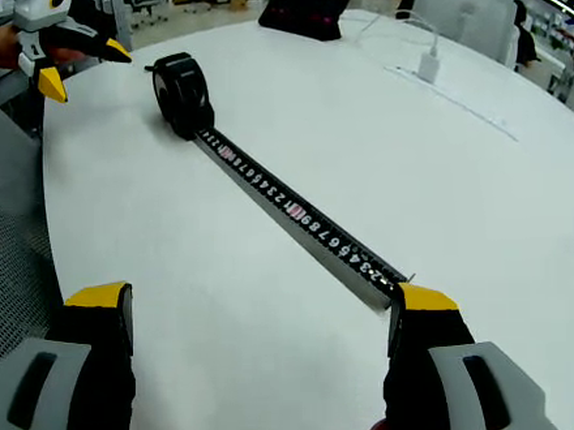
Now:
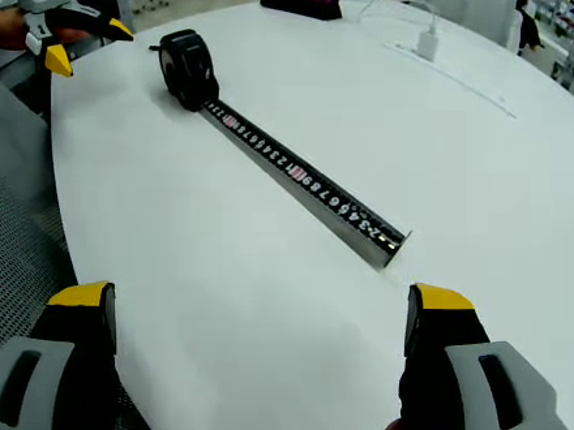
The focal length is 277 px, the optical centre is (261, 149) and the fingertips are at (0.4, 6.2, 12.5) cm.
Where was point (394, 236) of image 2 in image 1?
[396, 278]
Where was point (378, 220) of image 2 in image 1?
[380, 262]
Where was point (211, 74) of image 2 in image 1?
[207, 101]
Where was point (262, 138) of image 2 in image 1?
[259, 172]
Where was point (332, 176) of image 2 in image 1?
[331, 216]
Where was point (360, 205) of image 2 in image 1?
[361, 246]
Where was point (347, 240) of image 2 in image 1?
[347, 282]
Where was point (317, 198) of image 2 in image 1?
[316, 239]
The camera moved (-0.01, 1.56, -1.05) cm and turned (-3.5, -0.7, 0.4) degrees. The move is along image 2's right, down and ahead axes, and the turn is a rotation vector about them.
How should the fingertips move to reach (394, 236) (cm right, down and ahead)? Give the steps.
Match in image 1: (396, 278)
Lens distortion: too large to triangulate
Depth ≈ 17.1 cm
Right of the camera ≈ 9.4 cm
Down from the camera ≈ 6.1 cm
Offset = (right, down, depth) - fingertips = (9.4, 6.1, 17.1) - (0.4, 6.2, 12.5) = (9.0, -0.1, 4.6) cm
Between the fingers? no
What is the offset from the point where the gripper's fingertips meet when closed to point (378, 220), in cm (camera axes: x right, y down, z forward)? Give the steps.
Match in image 1: (380, 262)
Lens distortion: too large to triangulate
Depth ≈ 18.2 cm
Right of the camera ≈ 8.5 cm
Down from the camera ≈ 5.1 cm
Offset = (right, down, depth) - fingertips = (8.5, 5.1, 18.2) - (0.4, 6.2, 12.5) = (8.1, -1.1, 5.7) cm
Between the fingers? no
